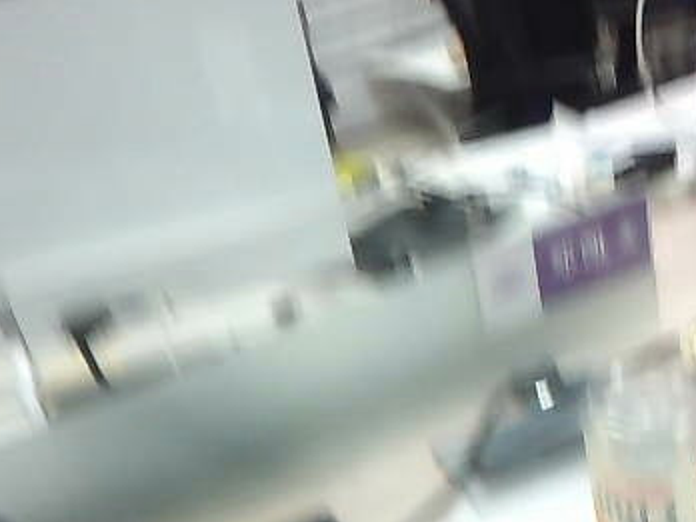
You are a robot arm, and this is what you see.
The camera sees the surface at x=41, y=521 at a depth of 67.1 cm.
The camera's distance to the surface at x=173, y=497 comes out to 71.3 cm.
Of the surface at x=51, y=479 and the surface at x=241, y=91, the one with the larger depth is the surface at x=241, y=91.
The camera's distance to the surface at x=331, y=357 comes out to 72.7 cm.
